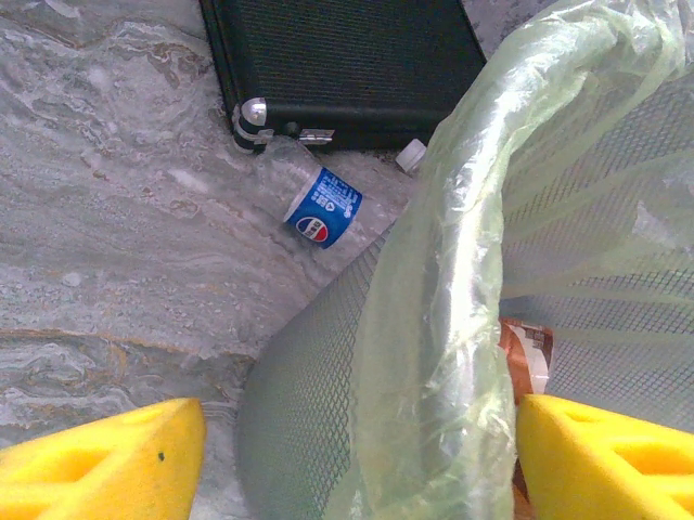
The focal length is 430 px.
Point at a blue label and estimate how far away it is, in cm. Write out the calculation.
Position in the image: (323, 216)
Edge pixels: (308, 237), (345, 183)
Apparent size = sqrt((345 - 308)**2 + (237 - 183)**2) = 65 px
Physical size ~ 5.3 cm
Depth = focal length * physical size / apparent size = 430 * 5.3 / 65 = 35.1 cm
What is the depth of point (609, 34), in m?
0.115
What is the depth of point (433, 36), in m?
0.451
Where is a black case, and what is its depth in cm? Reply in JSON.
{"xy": [333, 73], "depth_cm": 37.0}
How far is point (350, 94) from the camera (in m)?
0.371
